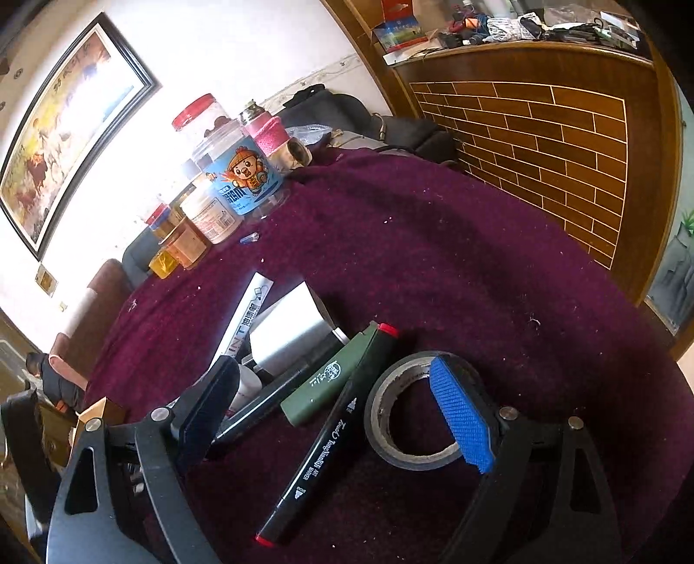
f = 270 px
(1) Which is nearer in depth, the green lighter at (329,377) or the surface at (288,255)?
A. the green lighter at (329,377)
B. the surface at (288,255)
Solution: A
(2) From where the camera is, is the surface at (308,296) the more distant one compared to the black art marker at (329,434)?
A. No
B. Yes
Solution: B
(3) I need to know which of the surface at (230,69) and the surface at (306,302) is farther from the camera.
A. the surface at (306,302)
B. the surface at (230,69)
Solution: B
